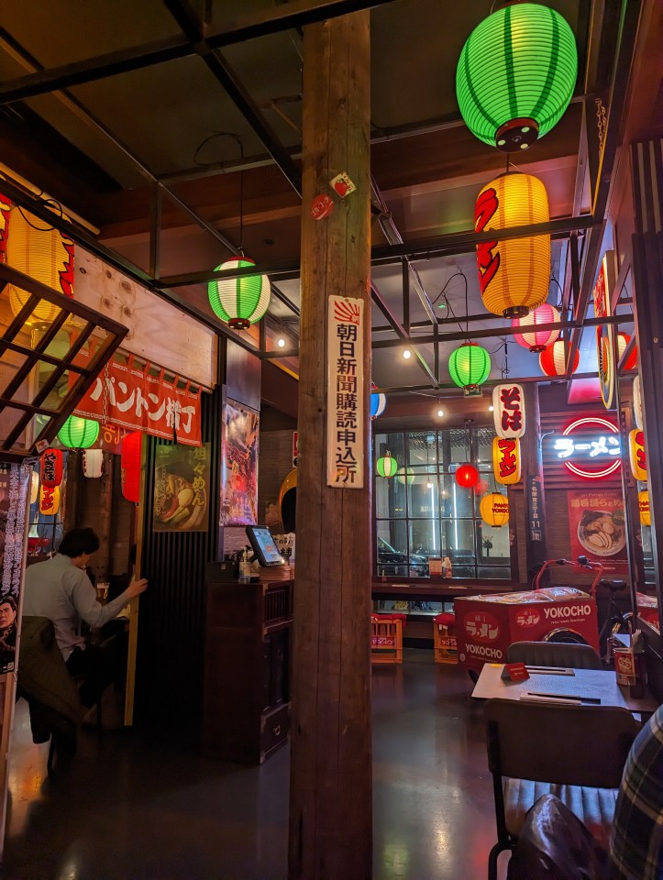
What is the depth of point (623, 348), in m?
4.184
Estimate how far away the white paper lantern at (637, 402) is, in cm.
356.0
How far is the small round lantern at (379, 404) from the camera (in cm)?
828.9
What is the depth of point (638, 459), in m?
3.961
